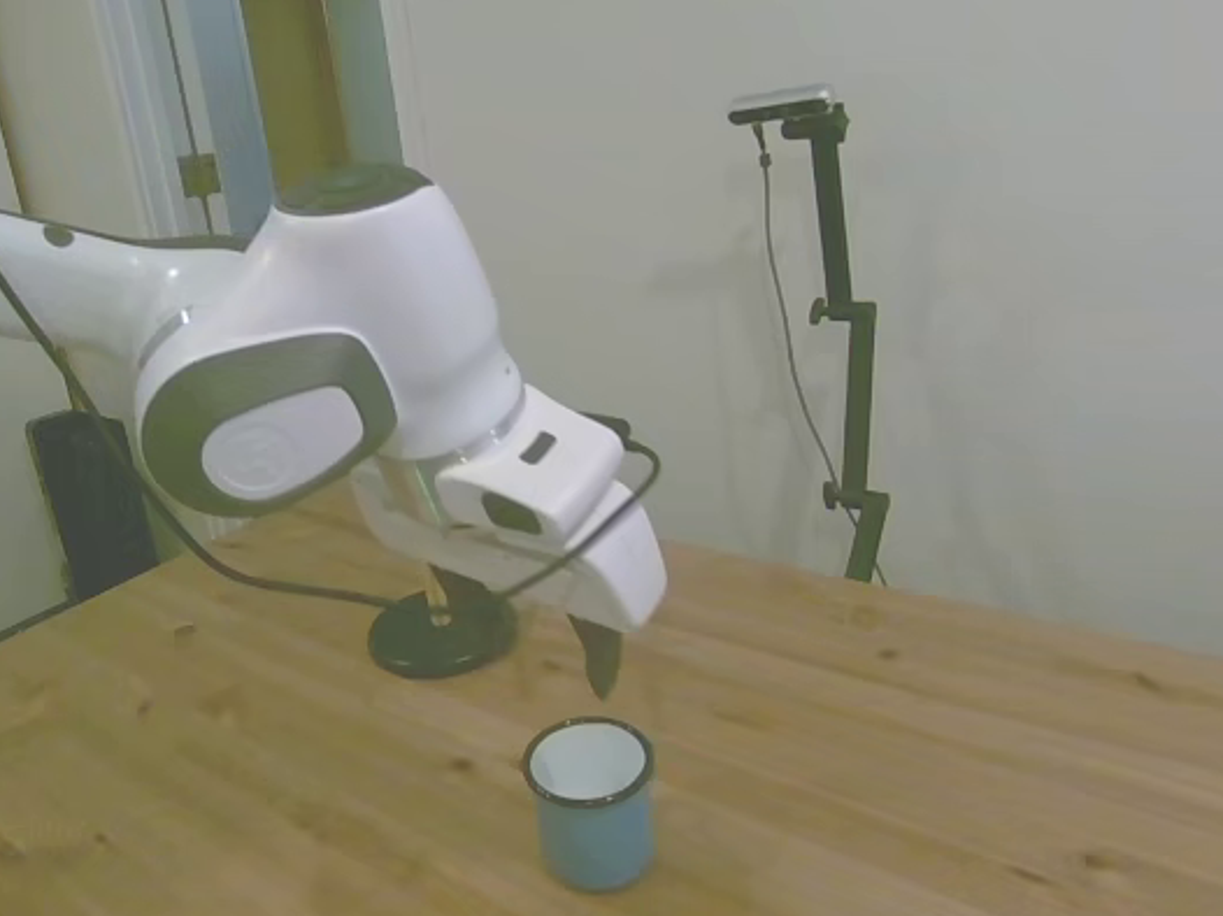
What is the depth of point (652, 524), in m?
0.47
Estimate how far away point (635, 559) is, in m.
0.46
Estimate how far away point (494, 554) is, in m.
0.51
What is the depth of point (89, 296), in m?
0.47
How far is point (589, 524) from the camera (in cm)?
44.5
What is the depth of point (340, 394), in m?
0.40
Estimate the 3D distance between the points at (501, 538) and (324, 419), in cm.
14.7
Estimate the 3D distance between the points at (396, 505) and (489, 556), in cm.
7.1
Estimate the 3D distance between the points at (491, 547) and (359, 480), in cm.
9.9
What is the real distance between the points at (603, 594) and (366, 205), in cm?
22.8
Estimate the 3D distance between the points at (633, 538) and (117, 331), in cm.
28.8
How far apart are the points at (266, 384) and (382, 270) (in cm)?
6.9
